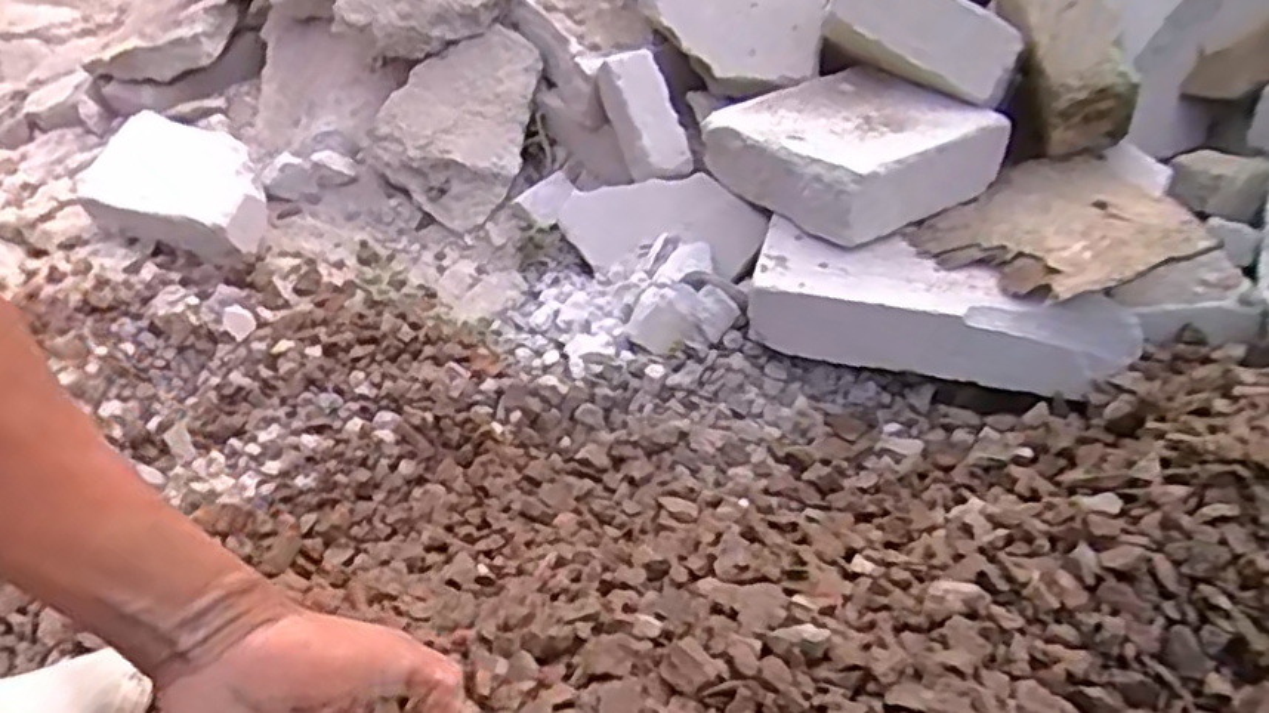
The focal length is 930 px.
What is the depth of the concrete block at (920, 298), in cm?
85.6
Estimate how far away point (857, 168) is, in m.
0.899
